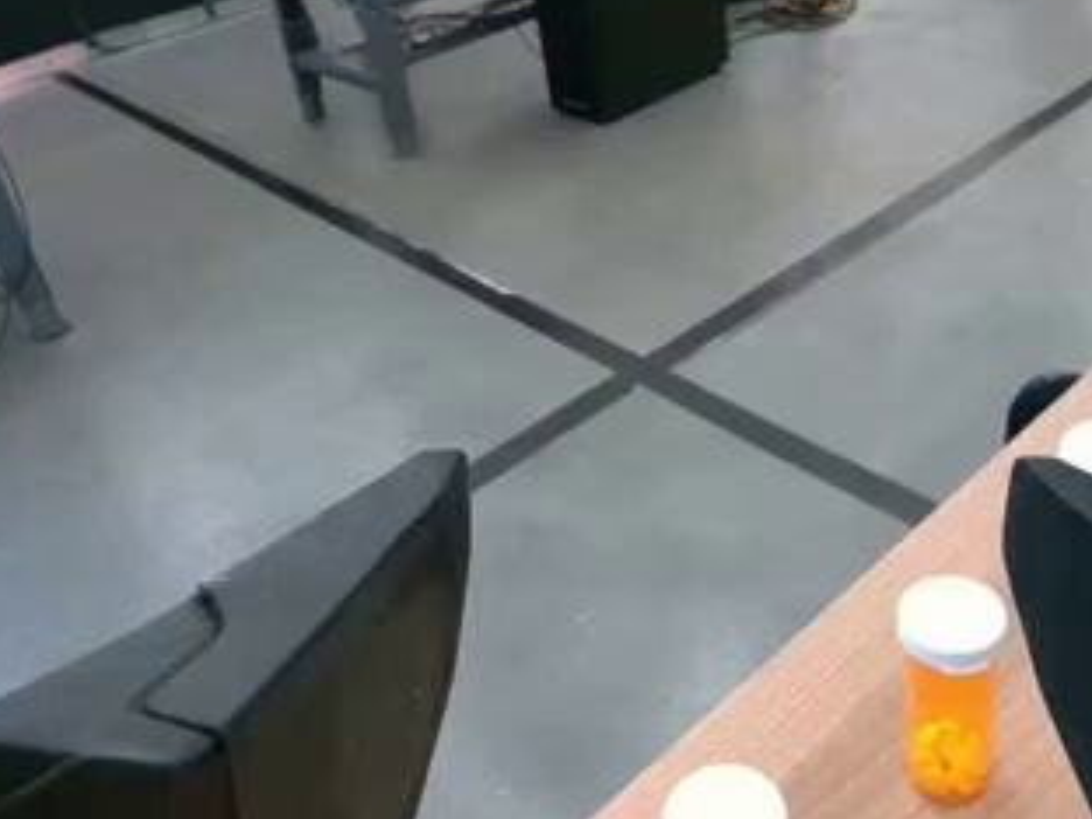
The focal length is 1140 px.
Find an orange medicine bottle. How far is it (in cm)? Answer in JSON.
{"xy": [950, 607], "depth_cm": 28.3}
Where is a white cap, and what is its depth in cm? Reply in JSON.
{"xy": [726, 817], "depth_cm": 24.0}
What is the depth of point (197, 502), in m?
2.11
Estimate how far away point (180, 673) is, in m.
0.06
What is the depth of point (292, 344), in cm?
258.6
